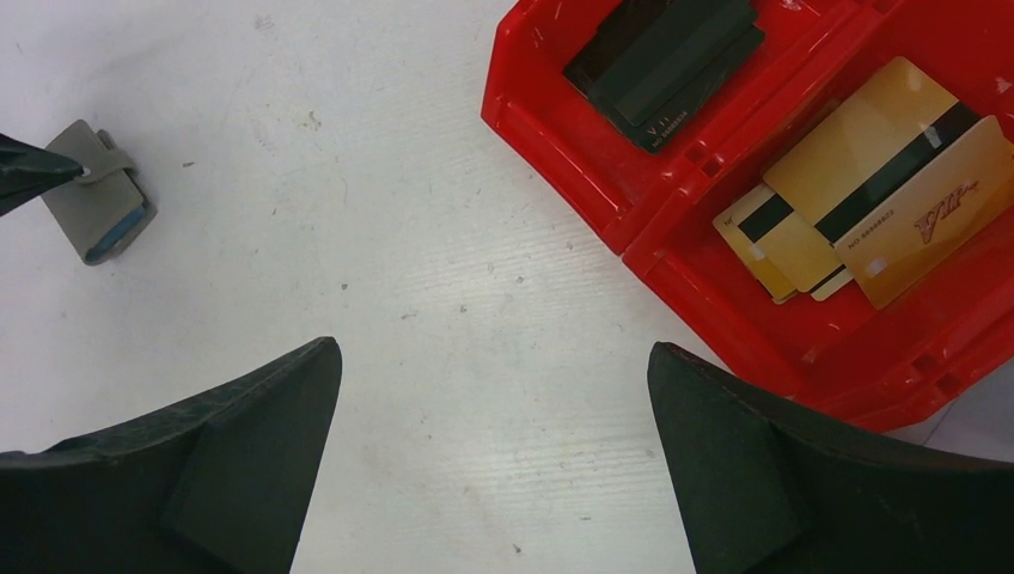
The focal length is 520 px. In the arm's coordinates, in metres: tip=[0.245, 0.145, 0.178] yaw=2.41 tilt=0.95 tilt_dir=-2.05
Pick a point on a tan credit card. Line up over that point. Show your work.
Tan credit card: pixel (956, 196)
Spot straight below the gripper: (591, 324)
Error right in the image ≈ 0.176 m
Error up in the image ≈ 0.064 m
Image right, in the arm's axes = (cos(yaw), sin(yaw)) = (cos(2.41), sin(2.41)) = (-0.744, 0.668)
Image up, in the arm's axes = (-sin(yaw), cos(yaw)) = (-0.668, -0.744)
Move = error right × image right + error up × image up = 0.176 × (-0.744, 0.668) + 0.064 × (-0.668, -0.744) = (-0.174, 0.070) m
Goal = tip + move = (0.245, 0.145) + (-0.174, 0.070) = (0.071, 0.215) m
Distance to move = √((-0.174)² + 0.070²) = 0.188 m
Already lined up (within 0.02 m)? 0.188 ≥ 0.02, so no
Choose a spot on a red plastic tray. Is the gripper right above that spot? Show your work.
Red plastic tray: pixel (871, 365)
Spot straight below the gripper: (591, 324)
Error right in the image ≈ 0.130 m
Error up in the image ≈ -0.013 m
Image right, in the arm's axes = (cos(yaw), sin(yaw)) = (cos(2.41), sin(2.41)) = (-0.744, 0.668)
Image up, in the arm's axes = (-sin(yaw), cos(yaw)) = (-0.668, -0.744)
Move = error right × image right + error up × image up = 0.130 × (-0.744, 0.668) + (-0.013) × (-0.668, -0.744) = (-0.088, 0.097) m
Goal = tip + move = (0.245, 0.145) + (-0.088, 0.097) = (0.157, 0.242) m
Distance to move = √((-0.088)² + 0.097²) = 0.131 m
Lined up (within 0.02 m)? 0.131 ≥ 0.02, so no
